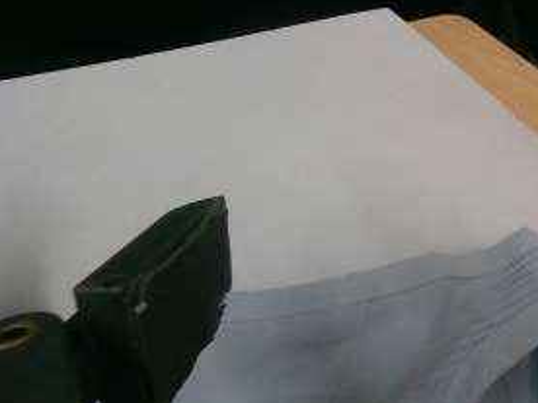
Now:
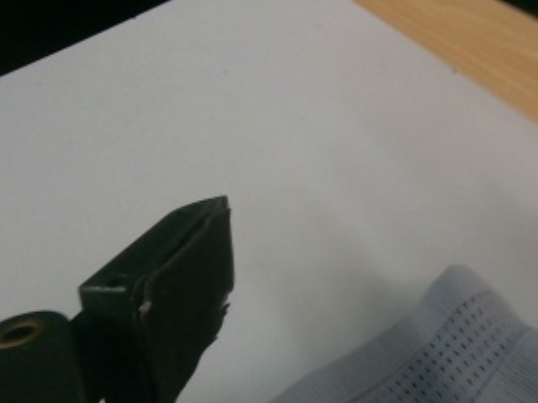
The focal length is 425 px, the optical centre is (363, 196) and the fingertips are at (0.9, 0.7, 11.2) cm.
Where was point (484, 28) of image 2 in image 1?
out of view
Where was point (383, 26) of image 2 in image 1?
[464, 76]
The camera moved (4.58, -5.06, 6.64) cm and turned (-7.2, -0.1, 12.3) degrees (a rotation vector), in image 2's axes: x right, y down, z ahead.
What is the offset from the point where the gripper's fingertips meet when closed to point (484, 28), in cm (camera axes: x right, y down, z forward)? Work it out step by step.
Same point in image 1: out of view, so can't triangulate
Depth ~ 30.1 cm
Right of the camera = (x - centre x) * depth / focal length = (484 - 363) * 30.1 / 425 = 8.6 cm
Down from the camera = (y - centre y) * depth / focal length = (28 - 196) * 30.1 / 425 = -11.9 cm
Offset = (right, down, depth) - fingertips = (8.6, -11.9, 30.1) - (0.9, 0.7, 11.2) = (7.7, -12.6, 18.9) cm
Between the fingers? no
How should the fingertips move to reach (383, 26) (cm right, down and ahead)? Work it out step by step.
Same point in image 1: (464, 76)
Lens distortion: small
Without the rotation = (464, 76) rotated by (7.2, 0.1, -12.3) degrees = (435, -4)
Disparity in x = 435 - 383 = 52 px
Pixels from centre = 435 - 363 = 72 px
Depth = (focal length * move right - pixels from centre * move ahead) / disparity = (425 * 4.58 - 72 * 6.64) / 52 = (1946.5 - 478.08) / 52 = 1468.42 / 52 = 28.2 cm
Right of the camera = (x - centre x) * depth / focal length = (383 - 363) * 28.2 / 425 = 1.3 cm
Down from the camera = (y - centre y) * depth / focal length = (26 - 196) * 28.2 / 425 = -11.3 cm
Offset = (right, down, depth) - fingertips = (1.3, -11.3, 28.2) - (0.9, 0.7, 11.2) = (0.4, -12.0, 17.0) cm
Between the fingers? no
